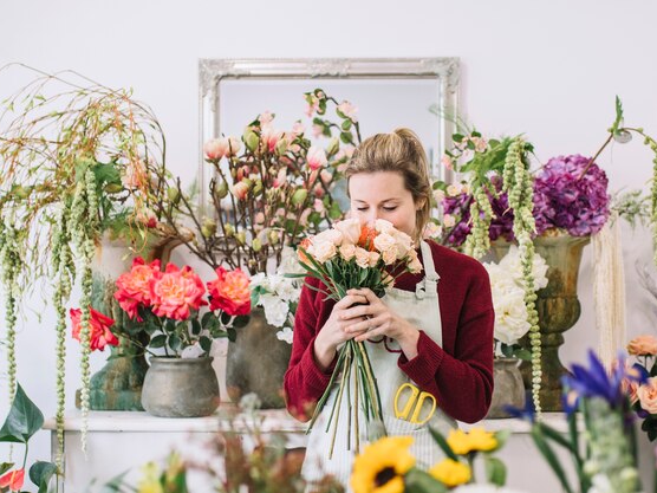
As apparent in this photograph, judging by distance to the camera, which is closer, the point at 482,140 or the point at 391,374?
the point at 391,374

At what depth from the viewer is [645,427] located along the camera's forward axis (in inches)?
90.0

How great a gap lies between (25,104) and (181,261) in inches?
28.7

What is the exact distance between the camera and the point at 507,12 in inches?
107

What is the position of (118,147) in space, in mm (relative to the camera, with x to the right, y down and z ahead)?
(-591, -280, 2307)

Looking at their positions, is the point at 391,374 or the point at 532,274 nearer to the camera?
the point at 391,374

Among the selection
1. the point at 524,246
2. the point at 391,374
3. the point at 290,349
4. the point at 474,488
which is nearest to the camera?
the point at 474,488

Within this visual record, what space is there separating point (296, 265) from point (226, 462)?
1468mm

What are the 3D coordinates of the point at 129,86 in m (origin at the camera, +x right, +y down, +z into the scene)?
(-0.66, -0.53, 2.72)

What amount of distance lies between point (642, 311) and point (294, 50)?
56.6 inches

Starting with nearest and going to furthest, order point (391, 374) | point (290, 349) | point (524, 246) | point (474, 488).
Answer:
point (474, 488) → point (391, 374) → point (524, 246) → point (290, 349)

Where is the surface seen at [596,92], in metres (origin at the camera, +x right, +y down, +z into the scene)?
(0.89, -0.51, 2.71)

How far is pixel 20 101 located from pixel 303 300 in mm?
1432

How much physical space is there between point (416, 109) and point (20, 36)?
1.35 metres

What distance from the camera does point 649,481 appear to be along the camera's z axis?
2320mm

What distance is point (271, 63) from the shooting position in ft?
8.88

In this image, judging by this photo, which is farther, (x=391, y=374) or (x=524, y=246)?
(x=524, y=246)

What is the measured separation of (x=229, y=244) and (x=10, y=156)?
27.9 inches

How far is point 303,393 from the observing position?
1.72 metres

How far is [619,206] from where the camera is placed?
8.59 feet

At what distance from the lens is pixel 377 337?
5.82 feet

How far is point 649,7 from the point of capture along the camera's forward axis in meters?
2.72

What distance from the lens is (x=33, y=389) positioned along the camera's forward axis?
2686mm
